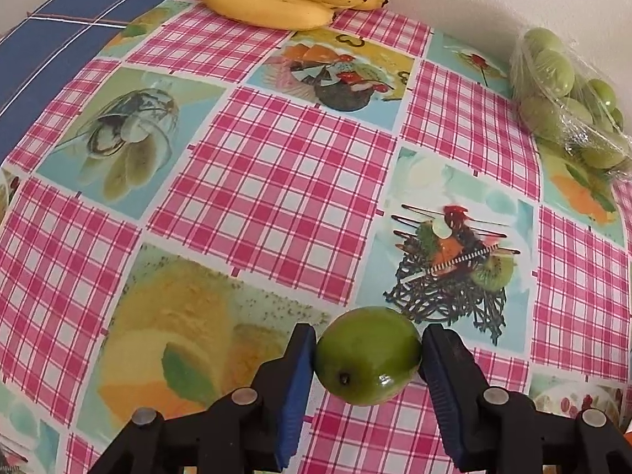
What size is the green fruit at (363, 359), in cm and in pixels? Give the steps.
True size ≈ 3.8 cm
Opposite edges: (339, 397), (396, 311)
Apparent size = √((396 − 339)² + (397 − 311)²) = 103 px
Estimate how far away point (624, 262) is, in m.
0.25
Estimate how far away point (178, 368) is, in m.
0.14
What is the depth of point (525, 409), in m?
0.07
